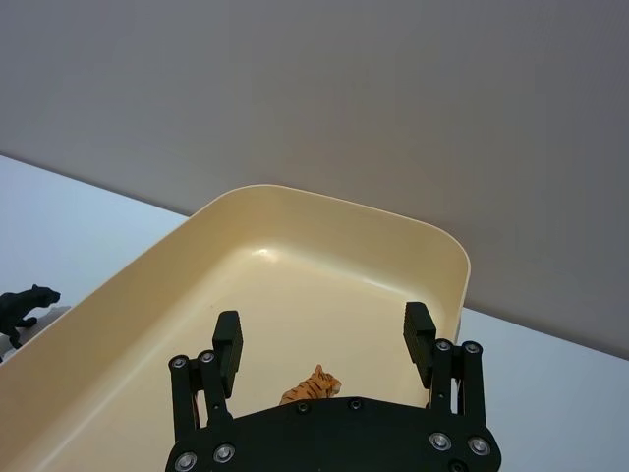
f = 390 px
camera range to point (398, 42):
10.1 in.
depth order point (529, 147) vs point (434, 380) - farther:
Point (529, 147).
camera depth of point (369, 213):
13.8 in.
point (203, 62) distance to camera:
13.6 in.
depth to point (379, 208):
13.9 in.
